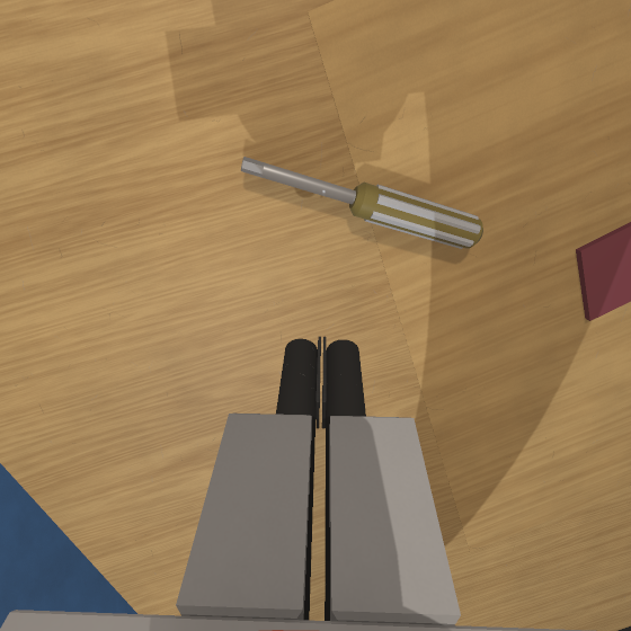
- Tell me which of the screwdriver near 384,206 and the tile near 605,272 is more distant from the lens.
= tile
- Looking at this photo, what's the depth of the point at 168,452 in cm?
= 24.3
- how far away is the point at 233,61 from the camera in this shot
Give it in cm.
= 16.0
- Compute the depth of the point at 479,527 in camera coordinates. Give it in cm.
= 33.1
